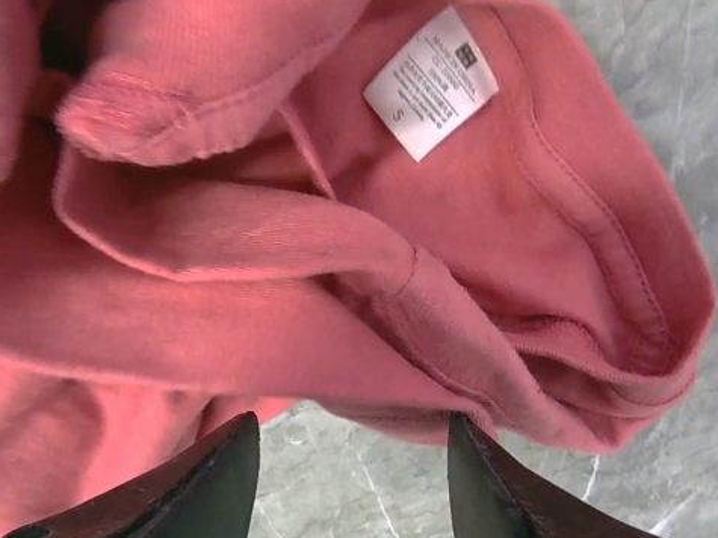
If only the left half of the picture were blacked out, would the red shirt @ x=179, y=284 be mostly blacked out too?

yes

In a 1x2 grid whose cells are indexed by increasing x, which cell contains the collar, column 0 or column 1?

column 1

